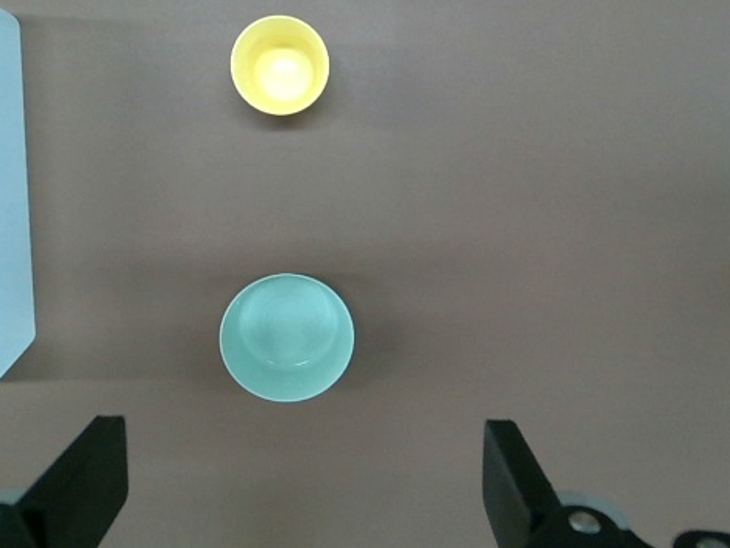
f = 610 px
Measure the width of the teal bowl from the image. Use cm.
12.0

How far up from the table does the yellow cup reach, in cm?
3.9

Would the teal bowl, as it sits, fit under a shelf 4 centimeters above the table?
yes

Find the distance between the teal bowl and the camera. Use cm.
58.8

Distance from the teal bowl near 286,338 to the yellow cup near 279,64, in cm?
25.9

